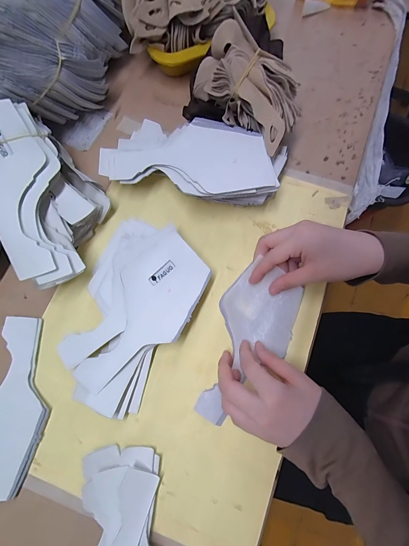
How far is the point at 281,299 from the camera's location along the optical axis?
1.053 ft

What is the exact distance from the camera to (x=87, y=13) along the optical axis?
13.38 inches

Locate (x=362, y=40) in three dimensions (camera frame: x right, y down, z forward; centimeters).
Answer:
(25.3, -37.2, 42.3)

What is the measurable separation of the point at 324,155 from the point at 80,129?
356mm

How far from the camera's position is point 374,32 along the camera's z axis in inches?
16.69

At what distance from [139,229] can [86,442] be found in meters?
0.25

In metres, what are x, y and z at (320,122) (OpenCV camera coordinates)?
(0.169, -0.217, 0.384)

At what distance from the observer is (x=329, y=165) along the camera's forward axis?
374 millimetres

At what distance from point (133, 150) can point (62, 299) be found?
0.683ft

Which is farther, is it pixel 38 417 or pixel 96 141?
pixel 96 141

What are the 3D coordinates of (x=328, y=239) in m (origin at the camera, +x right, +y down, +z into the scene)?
(0.128, -0.034, 0.274)

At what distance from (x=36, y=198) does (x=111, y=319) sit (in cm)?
15.7

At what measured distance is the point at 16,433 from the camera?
0.30 m

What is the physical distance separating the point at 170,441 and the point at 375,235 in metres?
0.32

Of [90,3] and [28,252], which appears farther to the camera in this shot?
[90,3]

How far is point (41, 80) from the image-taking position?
0.32 m

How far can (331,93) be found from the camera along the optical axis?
1.308ft

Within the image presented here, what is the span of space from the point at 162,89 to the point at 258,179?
0.23 meters

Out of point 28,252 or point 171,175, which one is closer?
point 28,252

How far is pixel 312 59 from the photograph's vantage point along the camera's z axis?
420 millimetres

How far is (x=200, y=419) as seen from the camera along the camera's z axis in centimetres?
30.2
